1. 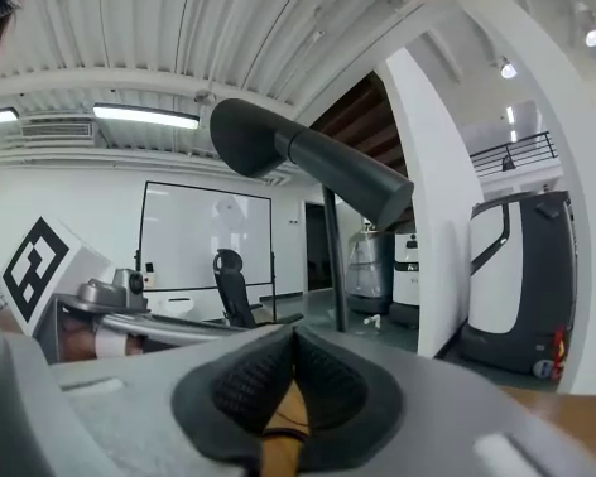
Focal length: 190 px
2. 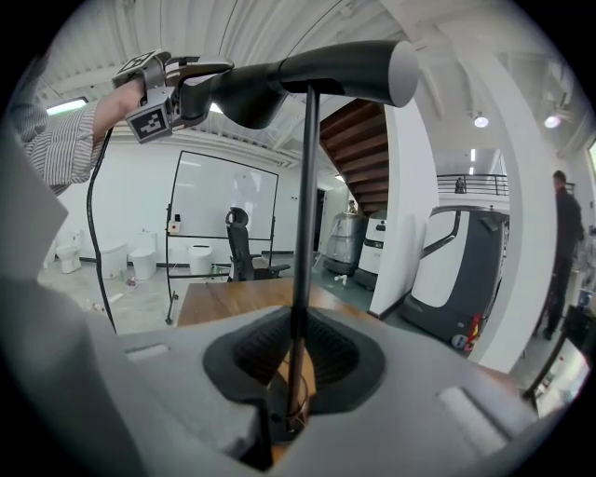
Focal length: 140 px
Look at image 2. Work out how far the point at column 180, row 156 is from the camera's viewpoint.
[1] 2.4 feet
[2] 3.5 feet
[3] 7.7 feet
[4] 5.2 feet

2

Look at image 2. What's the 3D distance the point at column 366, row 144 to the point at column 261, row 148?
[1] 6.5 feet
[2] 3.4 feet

1

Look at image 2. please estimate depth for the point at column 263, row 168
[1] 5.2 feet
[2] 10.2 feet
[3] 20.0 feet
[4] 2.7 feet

2

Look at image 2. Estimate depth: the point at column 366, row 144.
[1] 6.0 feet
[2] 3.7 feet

1

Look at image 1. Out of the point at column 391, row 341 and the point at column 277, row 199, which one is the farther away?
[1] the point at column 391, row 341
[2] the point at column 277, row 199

2

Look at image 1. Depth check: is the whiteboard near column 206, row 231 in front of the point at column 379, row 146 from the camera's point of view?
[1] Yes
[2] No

1

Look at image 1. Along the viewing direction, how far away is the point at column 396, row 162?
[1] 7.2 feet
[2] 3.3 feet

1

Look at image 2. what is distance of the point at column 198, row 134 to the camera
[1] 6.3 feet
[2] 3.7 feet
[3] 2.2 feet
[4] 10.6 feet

1

